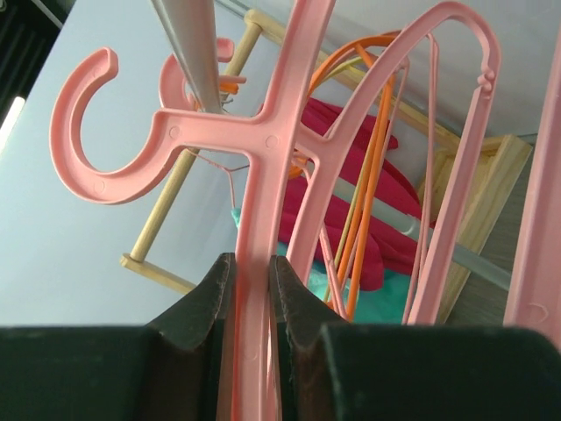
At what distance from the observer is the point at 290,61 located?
0.450 ft

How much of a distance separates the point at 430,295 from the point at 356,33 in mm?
649

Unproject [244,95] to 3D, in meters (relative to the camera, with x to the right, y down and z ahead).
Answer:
(-0.082, -0.263, 0.866)

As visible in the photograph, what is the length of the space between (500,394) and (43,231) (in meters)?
0.953

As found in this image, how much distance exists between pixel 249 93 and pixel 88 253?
0.518 meters

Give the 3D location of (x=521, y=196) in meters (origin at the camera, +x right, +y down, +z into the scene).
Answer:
(0.430, -0.026, 0.697)

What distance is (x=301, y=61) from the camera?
136mm

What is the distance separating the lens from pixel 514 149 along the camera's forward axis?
2.374ft

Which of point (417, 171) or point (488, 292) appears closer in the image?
point (488, 292)

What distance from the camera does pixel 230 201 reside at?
883 millimetres

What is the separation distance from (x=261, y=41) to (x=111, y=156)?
426mm

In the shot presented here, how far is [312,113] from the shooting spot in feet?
2.718

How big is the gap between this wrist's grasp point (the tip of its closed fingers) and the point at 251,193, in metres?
0.027

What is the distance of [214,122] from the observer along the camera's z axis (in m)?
0.145

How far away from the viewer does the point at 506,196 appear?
2.371 feet

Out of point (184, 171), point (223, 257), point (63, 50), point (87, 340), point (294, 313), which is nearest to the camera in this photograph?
point (87, 340)

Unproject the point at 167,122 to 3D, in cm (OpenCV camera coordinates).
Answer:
(-4.5, -3.5, 14.9)

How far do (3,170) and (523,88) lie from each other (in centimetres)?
101.3

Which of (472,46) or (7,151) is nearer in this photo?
(472,46)

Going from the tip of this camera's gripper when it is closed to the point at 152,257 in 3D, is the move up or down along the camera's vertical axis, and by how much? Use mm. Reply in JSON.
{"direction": "down", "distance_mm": 89}

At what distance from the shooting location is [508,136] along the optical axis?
2.378 feet

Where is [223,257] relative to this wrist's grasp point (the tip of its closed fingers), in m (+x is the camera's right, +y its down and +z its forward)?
(-0.009, -0.003, -0.017)

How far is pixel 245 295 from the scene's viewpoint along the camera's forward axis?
0.452 feet

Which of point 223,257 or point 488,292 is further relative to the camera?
point 488,292

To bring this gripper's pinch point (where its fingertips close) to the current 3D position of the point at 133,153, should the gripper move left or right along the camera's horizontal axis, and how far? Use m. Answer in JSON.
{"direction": "left", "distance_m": 0.318}

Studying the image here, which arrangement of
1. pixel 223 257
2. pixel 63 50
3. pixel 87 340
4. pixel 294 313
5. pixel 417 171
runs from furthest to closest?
pixel 417 171, pixel 63 50, pixel 223 257, pixel 294 313, pixel 87 340

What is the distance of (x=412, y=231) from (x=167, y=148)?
39.5 cm
